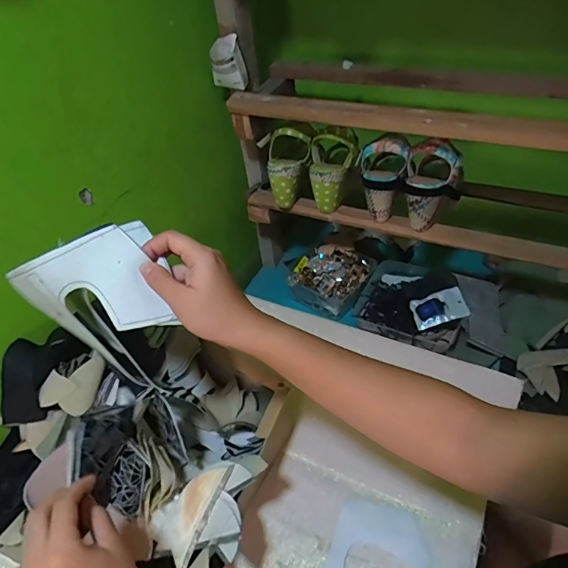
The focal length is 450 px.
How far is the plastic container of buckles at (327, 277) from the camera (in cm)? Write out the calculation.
Edge pixels: (353, 248), (316, 309)
Physical size across the view ≈ 15.9 cm
Size in the image = √((353 - 316)² + (309 - 248)²) = 71 px
Depth = focal length · physical size / size in the image = 450 · 15.9 / 71 = 100.8 cm
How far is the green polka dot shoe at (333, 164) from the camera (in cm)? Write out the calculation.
Edge pixels: (336, 126), (329, 213)
Physical size across the view ≈ 15.4 cm
Size in the image = √((336 - 329)² + (213 - 126)²) = 87 px
Depth = focal length · physical size / size in the image = 450 · 15.4 / 87 = 79.7 cm
